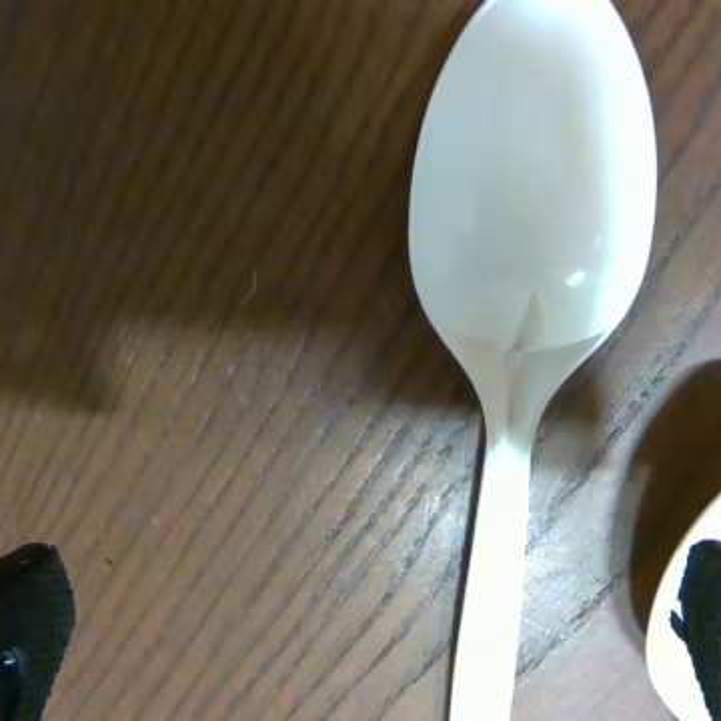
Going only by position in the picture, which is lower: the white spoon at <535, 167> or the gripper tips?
In the picture, the gripper tips appear lower than the white spoon at <535, 167>.
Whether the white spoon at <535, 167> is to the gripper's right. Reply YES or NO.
YES
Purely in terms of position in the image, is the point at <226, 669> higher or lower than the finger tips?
The point at <226, 669> is lower in the image.
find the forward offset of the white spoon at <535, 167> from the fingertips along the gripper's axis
The approach depth from the fingertips to the white spoon at <535, 167> is about 3.2 centimeters.
